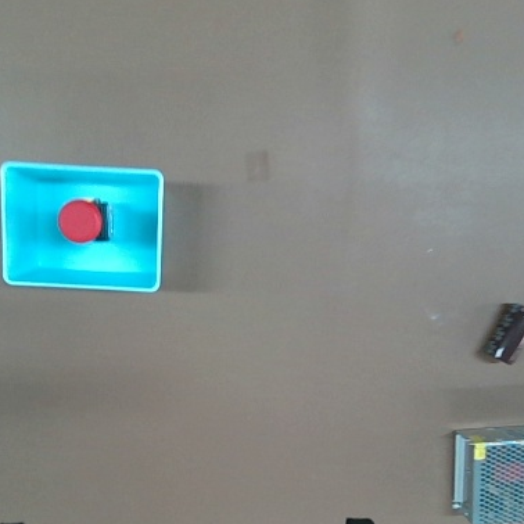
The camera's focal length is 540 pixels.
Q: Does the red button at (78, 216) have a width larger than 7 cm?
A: nope
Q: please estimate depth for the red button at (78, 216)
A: 18.7 in
